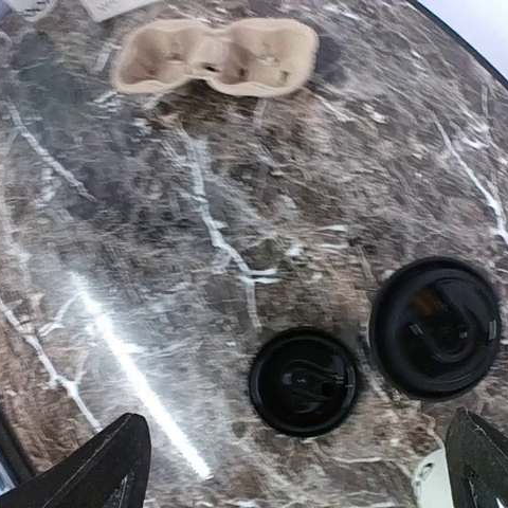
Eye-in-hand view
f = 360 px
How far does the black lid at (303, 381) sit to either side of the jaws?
4 mm right.
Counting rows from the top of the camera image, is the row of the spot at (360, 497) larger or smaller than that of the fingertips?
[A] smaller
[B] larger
B
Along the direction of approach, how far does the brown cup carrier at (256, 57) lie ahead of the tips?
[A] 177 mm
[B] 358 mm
B
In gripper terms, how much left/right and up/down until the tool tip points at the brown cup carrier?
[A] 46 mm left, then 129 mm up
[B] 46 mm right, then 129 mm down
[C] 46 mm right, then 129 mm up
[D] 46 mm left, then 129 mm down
A
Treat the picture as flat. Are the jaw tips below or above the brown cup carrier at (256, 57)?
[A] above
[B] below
B
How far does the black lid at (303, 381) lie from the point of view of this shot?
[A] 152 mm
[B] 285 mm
B
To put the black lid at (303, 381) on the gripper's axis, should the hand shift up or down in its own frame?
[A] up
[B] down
B
